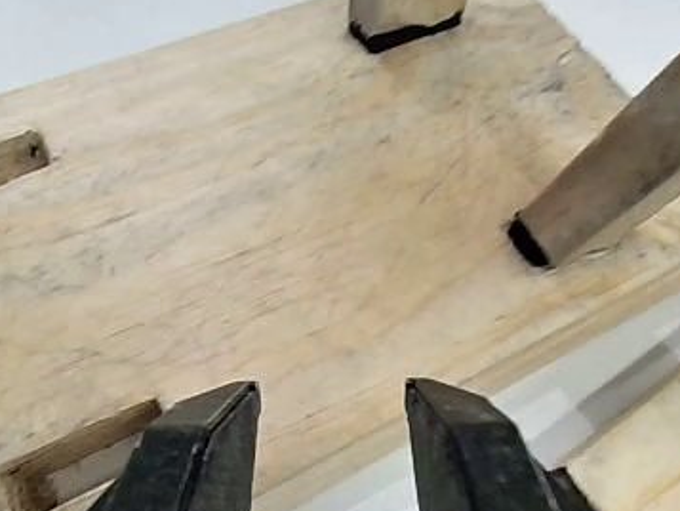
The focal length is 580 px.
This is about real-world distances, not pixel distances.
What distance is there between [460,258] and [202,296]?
0.07 m

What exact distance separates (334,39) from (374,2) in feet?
0.05

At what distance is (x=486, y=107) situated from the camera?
0.18m

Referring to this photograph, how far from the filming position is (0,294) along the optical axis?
0.453ft

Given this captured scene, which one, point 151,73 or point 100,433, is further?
point 151,73

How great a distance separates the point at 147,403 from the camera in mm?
124

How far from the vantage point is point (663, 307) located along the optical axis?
0.17m

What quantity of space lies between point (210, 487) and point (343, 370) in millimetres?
66

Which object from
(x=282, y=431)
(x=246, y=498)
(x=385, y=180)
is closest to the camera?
(x=246, y=498)

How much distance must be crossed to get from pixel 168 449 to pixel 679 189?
0.12 meters

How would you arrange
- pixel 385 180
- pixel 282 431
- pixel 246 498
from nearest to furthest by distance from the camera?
pixel 246 498
pixel 282 431
pixel 385 180

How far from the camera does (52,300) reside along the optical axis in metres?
0.14

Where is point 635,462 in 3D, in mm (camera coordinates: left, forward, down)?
(-66, 123, 46)

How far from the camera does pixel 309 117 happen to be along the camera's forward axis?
0.17 m

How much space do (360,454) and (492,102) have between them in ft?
0.36

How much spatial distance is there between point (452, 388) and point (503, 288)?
0.06 meters

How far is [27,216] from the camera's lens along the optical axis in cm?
15.2

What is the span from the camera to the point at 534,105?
0.18m

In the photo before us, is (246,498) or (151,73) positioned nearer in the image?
(246,498)

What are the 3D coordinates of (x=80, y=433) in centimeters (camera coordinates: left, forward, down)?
(5.6, 12.0, 3.8)

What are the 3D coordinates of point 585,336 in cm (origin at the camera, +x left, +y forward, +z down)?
(-6.7, 15.6, 2.2)

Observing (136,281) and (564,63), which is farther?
(564,63)

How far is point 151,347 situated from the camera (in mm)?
131
